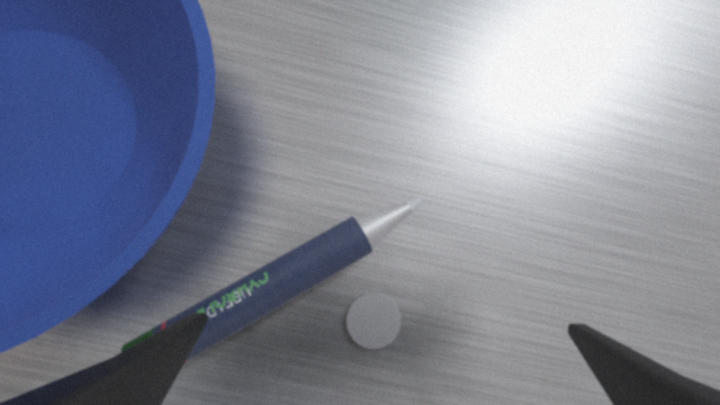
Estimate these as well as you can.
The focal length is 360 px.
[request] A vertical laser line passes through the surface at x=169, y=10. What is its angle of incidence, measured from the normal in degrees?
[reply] 52
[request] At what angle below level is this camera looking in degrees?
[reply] 78
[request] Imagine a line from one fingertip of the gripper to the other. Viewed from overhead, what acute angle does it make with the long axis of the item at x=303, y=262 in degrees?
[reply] 32
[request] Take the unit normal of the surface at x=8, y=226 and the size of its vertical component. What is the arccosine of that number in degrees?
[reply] 0
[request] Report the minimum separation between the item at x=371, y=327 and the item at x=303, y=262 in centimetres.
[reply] 1.3
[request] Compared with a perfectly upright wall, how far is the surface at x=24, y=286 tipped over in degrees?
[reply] 51
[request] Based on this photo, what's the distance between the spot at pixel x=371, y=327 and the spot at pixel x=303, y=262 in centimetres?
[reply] 3.6
